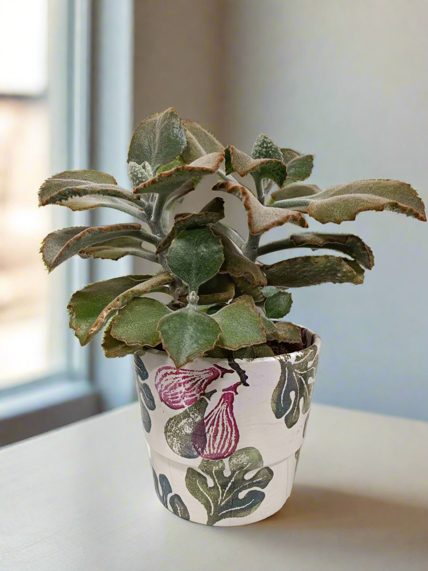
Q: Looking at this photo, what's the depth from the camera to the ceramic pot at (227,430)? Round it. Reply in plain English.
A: Around 0.50 meters.
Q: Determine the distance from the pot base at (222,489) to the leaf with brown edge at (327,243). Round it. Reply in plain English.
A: It's about 0.18 meters.
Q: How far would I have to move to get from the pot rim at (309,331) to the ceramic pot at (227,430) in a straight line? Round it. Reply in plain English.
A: Best guess: 0.12 meters.
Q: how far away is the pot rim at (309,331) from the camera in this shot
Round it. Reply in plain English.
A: The pot rim at (309,331) sits about 0.57 meters away.
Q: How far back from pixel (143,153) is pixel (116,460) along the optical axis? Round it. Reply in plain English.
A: That's about 0.11 meters.
